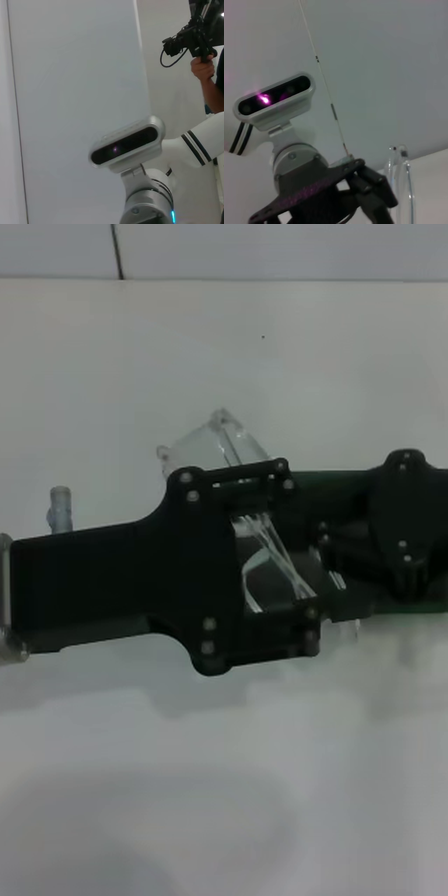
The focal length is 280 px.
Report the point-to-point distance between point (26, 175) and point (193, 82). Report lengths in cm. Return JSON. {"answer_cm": 122.2}
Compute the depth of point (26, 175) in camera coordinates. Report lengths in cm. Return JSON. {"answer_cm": 84.9}
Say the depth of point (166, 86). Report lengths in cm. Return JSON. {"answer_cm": 176.6}
